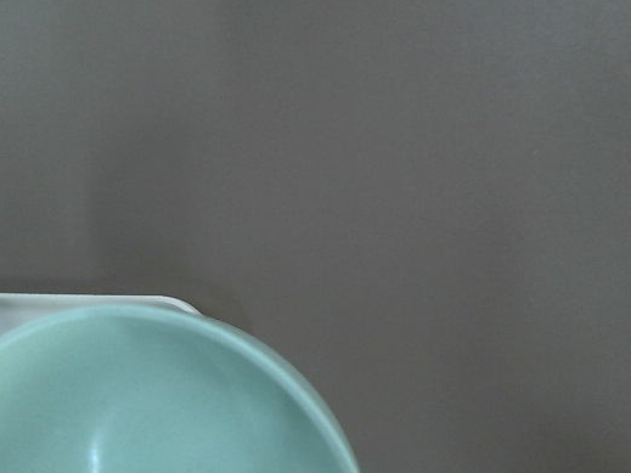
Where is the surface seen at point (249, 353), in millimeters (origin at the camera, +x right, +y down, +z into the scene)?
(-25, 45, 217)

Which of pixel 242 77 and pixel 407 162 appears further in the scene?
pixel 242 77

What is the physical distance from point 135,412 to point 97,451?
0.060ft

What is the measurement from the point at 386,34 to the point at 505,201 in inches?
4.14

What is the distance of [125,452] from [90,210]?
18.4 cm

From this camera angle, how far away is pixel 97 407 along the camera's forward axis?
193 millimetres

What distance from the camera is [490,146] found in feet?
0.913

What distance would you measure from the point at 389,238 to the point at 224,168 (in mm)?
101

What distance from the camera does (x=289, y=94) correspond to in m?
0.306

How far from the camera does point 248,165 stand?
0.312 m

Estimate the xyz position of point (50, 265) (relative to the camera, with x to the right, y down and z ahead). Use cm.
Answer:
(-16.3, 1.8, 34.6)

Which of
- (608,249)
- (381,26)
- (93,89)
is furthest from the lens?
(93,89)

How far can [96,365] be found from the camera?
19.2 centimetres

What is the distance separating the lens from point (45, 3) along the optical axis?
0.346 meters

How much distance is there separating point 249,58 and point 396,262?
138 millimetres

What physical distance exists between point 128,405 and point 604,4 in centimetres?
27.1

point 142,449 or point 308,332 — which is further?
point 308,332

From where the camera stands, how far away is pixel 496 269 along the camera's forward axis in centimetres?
27.8

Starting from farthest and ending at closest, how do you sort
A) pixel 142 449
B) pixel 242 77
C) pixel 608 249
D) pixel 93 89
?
pixel 93 89 > pixel 242 77 > pixel 608 249 > pixel 142 449

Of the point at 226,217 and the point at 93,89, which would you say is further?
the point at 93,89

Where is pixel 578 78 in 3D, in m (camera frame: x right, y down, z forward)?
(0.125, -0.075, 0.268)

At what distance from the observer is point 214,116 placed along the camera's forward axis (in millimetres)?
317

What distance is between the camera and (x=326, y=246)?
0.987 ft
